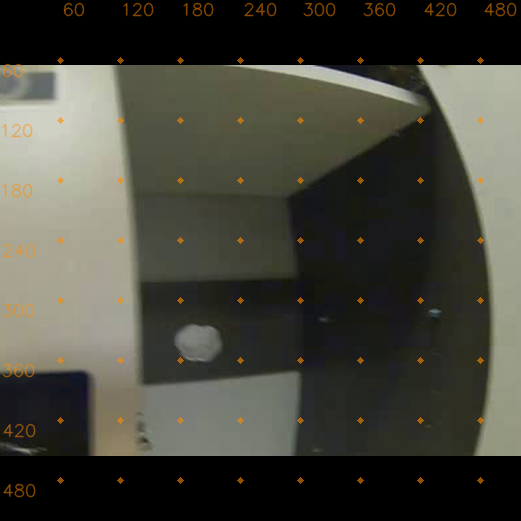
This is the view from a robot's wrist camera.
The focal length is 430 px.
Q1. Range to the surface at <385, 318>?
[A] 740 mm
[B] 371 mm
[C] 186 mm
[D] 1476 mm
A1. B

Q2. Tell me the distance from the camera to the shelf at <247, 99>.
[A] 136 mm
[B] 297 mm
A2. B

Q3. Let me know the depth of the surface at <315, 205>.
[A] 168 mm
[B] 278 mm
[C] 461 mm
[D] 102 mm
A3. C

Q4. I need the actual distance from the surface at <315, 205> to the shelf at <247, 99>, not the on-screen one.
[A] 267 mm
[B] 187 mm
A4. B

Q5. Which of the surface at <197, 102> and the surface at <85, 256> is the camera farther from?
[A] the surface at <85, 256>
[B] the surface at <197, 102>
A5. B

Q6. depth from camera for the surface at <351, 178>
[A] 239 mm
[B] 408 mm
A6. B

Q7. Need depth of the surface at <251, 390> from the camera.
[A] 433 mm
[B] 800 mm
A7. A

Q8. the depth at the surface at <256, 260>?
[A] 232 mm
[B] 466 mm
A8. B

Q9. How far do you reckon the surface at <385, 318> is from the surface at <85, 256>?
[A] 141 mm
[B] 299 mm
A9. B

